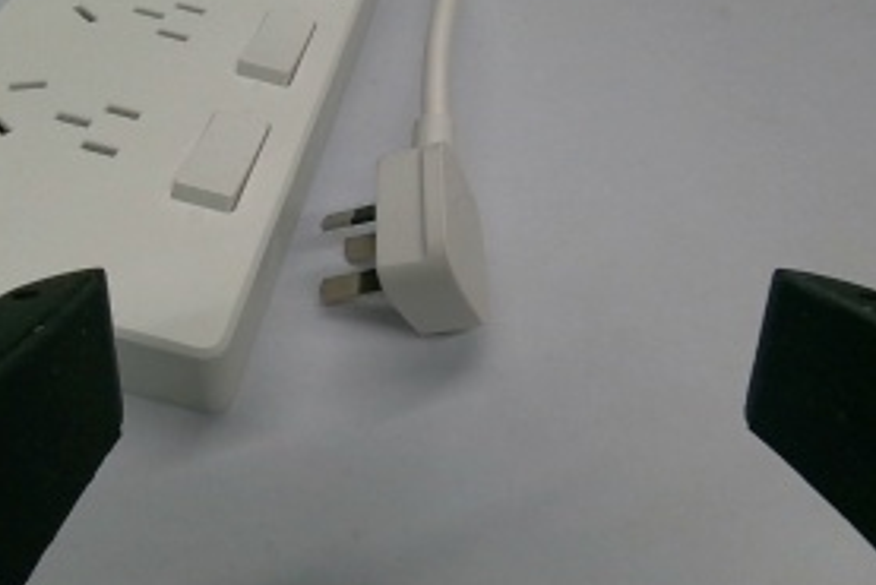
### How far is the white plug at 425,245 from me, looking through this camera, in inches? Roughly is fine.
It's roughly 6 in from the lens.

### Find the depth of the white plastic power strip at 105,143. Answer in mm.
That's 153 mm.

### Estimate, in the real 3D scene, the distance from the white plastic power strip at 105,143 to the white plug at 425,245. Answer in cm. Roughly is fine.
It's about 8 cm.

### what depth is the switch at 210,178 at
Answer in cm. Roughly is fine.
15 cm from the camera.

